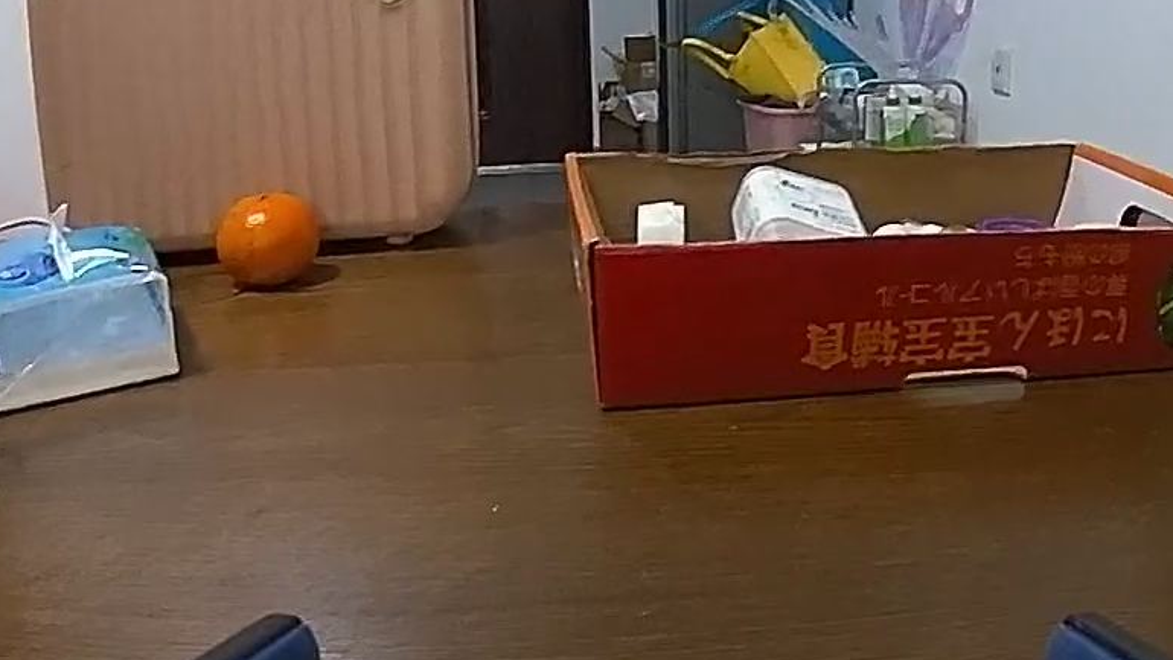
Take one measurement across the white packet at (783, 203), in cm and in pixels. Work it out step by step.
Physical size ≈ 6.3 cm
Edge pixels: (731, 203), (853, 203)
Size in the image = 853 − 731 = 122 px
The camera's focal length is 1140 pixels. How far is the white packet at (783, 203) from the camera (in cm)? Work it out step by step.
Distance = focal length × physical size ÷ size in the image = 1140 × 6.3 ÷ 122 = 58.9 cm
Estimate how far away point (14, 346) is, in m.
0.452
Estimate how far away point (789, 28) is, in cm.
280.7
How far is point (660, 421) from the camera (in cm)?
45.1
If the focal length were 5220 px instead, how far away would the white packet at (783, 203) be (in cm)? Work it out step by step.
Distance = focal length × physical size ÷ size in the image = 5220 × 6.3 ÷ 122 = 269.6 cm
